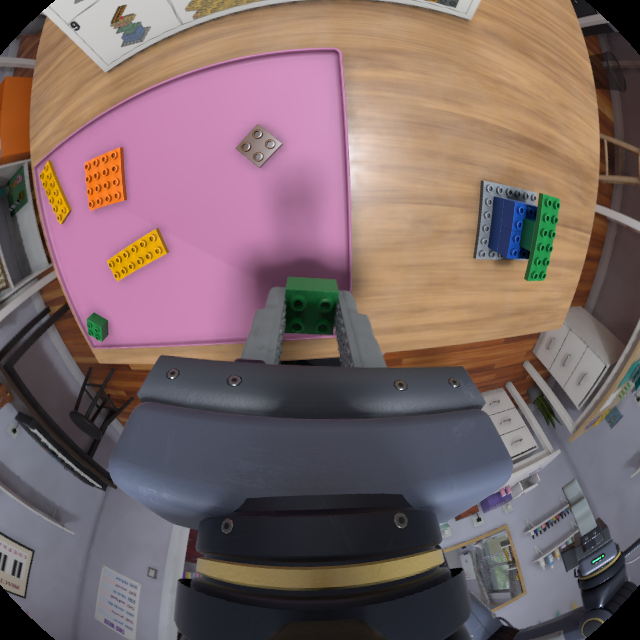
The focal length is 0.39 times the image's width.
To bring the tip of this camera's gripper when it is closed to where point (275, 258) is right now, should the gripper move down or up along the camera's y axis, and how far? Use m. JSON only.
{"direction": "up", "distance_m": 0.053}

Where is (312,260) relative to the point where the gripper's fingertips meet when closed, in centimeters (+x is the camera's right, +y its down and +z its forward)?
(-0.2, -5.1, 9.4)

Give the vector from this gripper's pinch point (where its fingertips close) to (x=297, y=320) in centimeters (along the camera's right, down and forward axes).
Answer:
(-0.8, 1.2, -1.1)

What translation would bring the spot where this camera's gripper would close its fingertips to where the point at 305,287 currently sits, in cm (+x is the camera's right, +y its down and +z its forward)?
(-0.2, -0.8, -1.5)

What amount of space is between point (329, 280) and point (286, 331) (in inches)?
1.70

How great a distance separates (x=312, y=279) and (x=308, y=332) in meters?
0.034

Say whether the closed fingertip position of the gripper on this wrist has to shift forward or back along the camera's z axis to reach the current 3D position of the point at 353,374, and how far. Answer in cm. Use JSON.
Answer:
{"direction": "back", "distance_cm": 8.7}

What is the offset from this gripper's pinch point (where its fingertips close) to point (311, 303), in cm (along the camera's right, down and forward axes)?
(0.1, 0.2, -1.3)

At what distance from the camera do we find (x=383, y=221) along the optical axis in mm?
240

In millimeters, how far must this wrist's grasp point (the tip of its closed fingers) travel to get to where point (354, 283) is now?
126

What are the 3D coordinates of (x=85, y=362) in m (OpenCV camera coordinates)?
(-1.826, 0.331, 1.322)

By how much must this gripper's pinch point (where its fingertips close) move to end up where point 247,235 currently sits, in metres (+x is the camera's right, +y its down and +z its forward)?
(-0.068, -0.075, 0.075)

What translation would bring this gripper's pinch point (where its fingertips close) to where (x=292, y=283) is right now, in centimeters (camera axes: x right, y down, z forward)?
(-1.1, -1.1, -1.2)

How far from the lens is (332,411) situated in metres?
0.063

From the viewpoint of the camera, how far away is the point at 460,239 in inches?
9.81

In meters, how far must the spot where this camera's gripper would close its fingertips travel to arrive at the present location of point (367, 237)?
0.126

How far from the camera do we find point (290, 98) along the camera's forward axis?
0.543ft

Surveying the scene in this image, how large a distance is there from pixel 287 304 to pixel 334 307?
0.029m

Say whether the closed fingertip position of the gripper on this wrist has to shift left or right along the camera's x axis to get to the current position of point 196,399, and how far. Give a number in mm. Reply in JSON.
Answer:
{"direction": "left", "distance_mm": 28}

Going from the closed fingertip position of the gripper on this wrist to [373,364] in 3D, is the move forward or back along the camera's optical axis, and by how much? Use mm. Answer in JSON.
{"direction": "back", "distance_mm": 64}
